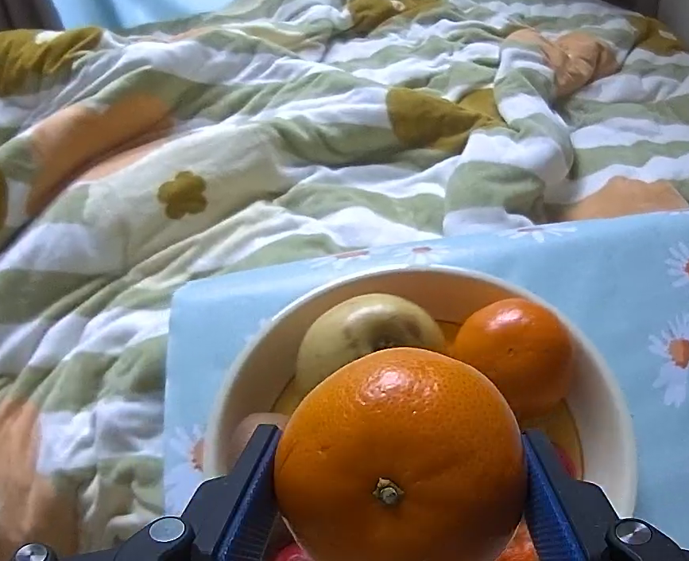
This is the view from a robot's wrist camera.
The spot at pixel (552,323): more than 50 centimetres from the lens or not?
no
Distance of the spot at pixel (161,454) from the lens? Give it in centimetres.
41.7
In terms of distance from the camera, does the spot at pixel (468,495) exceed the spot at pixel (648,422)?
no
closest to cam between the spot at pixel (489,259) and the spot at pixel (658,489)?
spot at pixel (658,489)
Report the depth value at the spot at pixel (335,397). Give it in centimetres.
9.8
Estimate how far the spot at pixel (648,422) lies from the spot at pixel (552,323) in the physical scene. Give it in centimetres.
9.3
Estimate the real-world distance between the spot at pixel (161,454) and the spot at pixel (468,495). Give it in centimetres.
40.5
distance from the spot at pixel (489,259) to the spot at pixel (658,489)? Give it in centimetres.
17.5
